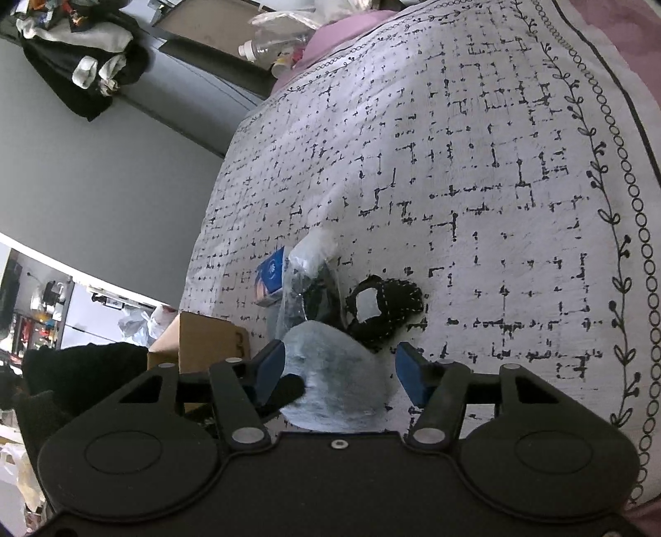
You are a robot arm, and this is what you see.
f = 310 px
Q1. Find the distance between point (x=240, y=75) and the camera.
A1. About 0.716 meters from the camera.

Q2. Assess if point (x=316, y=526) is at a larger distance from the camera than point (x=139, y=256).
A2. No

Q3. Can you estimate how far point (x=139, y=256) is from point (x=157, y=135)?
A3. The distance is about 0.684 meters.

